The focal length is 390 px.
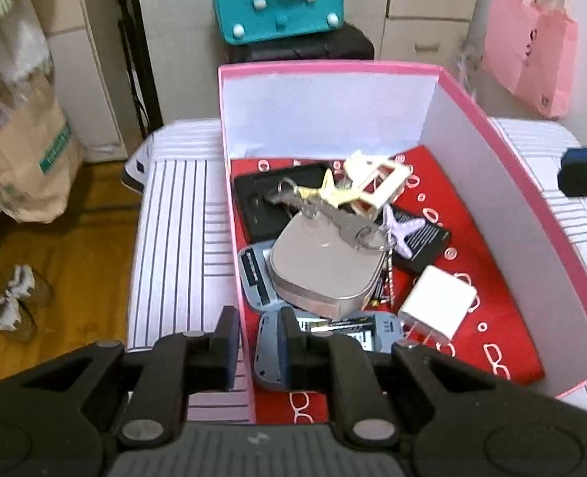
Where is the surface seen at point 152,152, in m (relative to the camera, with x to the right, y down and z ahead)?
(-0.146, -0.090, 0.380)

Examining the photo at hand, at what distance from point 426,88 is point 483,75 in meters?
0.990

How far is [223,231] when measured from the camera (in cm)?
31.9

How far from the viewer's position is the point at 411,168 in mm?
360

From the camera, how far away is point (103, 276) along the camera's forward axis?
1041mm

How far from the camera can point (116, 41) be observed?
3.512 feet

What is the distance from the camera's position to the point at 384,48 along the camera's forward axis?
113.0 centimetres

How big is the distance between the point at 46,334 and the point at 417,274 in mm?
1029

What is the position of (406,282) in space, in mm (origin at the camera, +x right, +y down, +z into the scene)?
(86, 33, 288)

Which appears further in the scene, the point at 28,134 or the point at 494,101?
the point at 494,101

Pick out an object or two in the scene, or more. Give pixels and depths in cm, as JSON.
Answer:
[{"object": "white plug adapter", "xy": [435, 305], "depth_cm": 25.1}, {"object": "white striped tabletop", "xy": [177, 236], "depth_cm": 31.4}, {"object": "rounded beige case", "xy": [325, 267], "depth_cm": 25.5}, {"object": "open pink cardboard box", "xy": [515, 162], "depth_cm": 24.7}]

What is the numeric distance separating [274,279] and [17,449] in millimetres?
217

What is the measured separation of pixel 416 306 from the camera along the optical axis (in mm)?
254

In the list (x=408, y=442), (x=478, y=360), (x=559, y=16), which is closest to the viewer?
(x=408, y=442)

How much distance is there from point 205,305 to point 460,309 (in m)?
0.180

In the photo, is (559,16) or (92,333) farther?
(92,333)

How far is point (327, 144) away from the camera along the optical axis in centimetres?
36.4

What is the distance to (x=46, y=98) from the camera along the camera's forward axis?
0.870m
